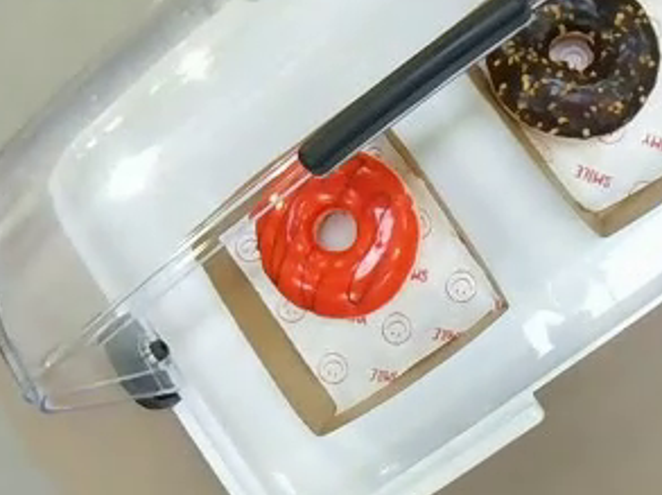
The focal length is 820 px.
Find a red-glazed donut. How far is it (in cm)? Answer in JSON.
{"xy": [344, 283], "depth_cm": 43.7}
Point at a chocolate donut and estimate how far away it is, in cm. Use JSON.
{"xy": [559, 100], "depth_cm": 41.2}
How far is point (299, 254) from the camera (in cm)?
44.0
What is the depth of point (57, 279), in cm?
33.5
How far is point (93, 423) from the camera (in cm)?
51.7
